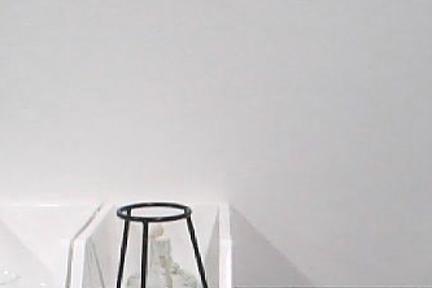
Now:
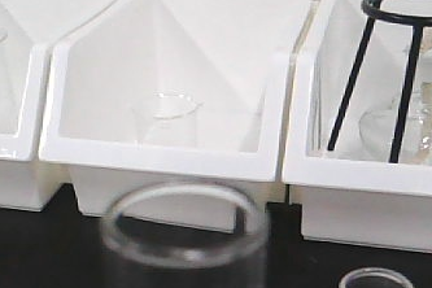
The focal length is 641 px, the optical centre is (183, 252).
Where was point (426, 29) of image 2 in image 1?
[152, 224]
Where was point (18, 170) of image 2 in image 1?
out of view
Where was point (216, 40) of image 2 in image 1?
[35, 238]
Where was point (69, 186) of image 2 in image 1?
out of view
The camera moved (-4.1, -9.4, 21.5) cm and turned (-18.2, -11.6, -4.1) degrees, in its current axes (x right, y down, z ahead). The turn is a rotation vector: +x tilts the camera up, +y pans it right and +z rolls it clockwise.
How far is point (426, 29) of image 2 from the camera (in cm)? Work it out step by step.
Match in image 1: (152, 224)
Lens distortion: small
With the camera's turn undone = (152, 224) rotated by (18.2, 11.6, 4.1) degrees = (296, 10)
Shift in x = 296 − 426 = -130 px
Pixels from centre = 296 − 183 = 113 px
Depth = (focal length × move right − pixels from centre × move ahead) ÷ shift = (641 × (-4.1) − 113 × 21.5) ÷ (-130) = (-2628.1 − 2429.5) ÷ (-130) = -5057.6 ÷ (-130) = 38.9 cm
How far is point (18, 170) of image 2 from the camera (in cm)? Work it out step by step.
Match in image 1: out of view, so can't triangulate
Depth by eye ≈ 44.4 cm
